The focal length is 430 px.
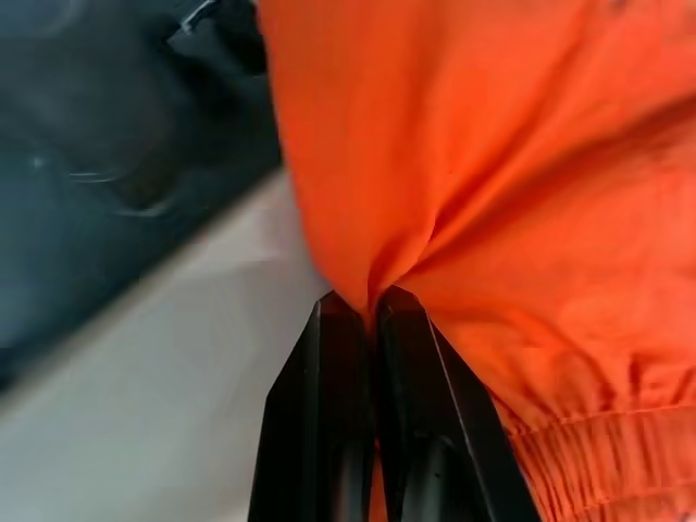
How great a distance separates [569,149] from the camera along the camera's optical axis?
0.107m

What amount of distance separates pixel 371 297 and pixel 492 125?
0.050m

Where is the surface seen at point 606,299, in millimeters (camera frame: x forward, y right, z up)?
(106, 66, -10)

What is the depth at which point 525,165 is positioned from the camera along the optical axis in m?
0.103

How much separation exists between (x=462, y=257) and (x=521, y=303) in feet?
0.063

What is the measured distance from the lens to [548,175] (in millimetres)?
105

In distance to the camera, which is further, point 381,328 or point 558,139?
point 558,139

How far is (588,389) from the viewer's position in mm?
103

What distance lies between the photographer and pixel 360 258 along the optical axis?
8.7 centimetres

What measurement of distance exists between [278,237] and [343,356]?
36mm

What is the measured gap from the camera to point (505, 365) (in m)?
0.102

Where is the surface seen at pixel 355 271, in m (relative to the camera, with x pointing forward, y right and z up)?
(0.086, 0.003, -0.002)

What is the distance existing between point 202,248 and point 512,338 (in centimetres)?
7.6

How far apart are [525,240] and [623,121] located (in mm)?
46

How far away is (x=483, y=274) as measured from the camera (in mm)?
100

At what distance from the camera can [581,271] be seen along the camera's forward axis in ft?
0.343

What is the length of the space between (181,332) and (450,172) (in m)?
0.070

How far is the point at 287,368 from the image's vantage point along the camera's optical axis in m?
0.068

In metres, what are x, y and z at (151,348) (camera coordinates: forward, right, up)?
(0.095, -0.042, -0.020)

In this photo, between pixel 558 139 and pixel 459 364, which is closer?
pixel 459 364
